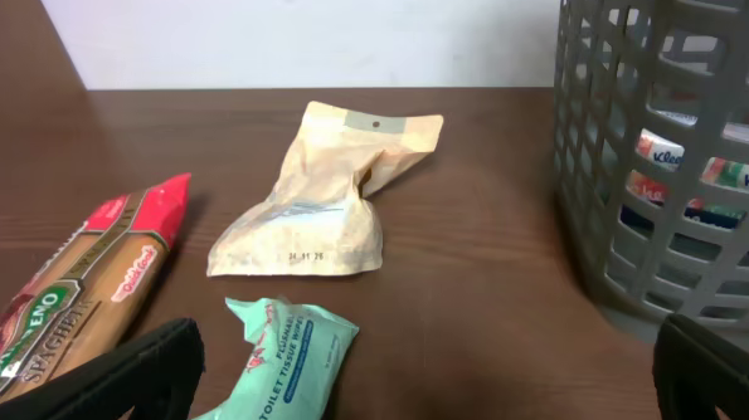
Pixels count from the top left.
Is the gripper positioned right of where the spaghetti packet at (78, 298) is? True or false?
True.

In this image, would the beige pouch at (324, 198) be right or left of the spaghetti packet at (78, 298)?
right

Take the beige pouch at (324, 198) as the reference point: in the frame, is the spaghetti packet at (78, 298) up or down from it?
down

